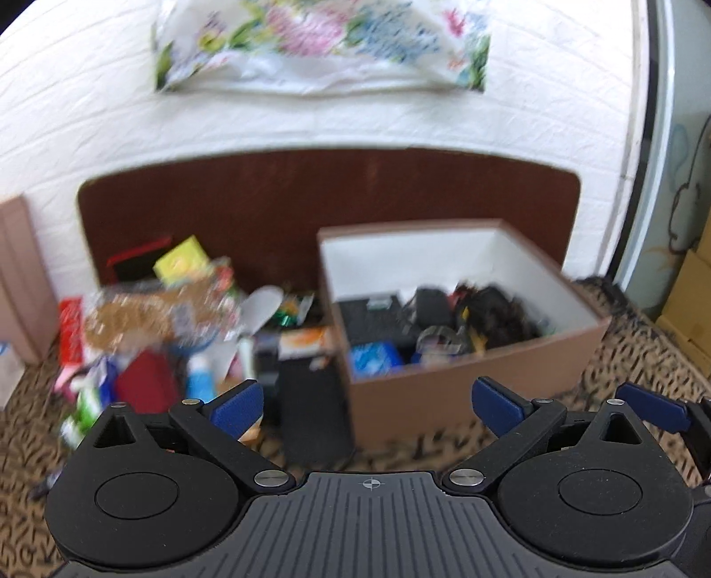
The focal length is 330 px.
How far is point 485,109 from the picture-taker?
0.448 metres

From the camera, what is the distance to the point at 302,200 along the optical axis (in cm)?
43.7

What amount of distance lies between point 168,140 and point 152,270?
18.5 centimetres

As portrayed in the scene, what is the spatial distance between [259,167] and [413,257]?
0.265 metres

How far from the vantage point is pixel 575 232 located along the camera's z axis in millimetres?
641

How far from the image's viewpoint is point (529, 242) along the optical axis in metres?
0.560

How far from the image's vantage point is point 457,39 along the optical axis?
0.325 meters

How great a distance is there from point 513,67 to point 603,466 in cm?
59.1

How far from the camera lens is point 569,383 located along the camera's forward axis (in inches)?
14.44

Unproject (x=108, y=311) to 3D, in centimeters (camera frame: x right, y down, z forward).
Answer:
(-34.1, 1.1, 33.6)

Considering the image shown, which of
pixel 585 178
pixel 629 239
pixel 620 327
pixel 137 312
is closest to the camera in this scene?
pixel 137 312

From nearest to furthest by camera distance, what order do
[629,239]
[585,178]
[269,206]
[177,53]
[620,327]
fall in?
[177,53], [269,206], [620,327], [585,178], [629,239]

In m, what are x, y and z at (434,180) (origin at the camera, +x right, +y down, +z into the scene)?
(0.098, -0.181, 0.463)

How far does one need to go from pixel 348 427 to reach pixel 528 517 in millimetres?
289

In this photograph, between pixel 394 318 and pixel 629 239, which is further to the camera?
pixel 629 239

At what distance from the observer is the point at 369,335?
39.8cm

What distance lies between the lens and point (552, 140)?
503 mm

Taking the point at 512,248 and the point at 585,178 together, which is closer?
the point at 512,248

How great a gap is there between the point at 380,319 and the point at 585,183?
55.5cm

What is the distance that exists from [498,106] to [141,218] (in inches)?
22.96

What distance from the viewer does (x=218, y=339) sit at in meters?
0.380

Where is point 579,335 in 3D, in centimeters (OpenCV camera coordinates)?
(22.2, 3.5, 29.8)
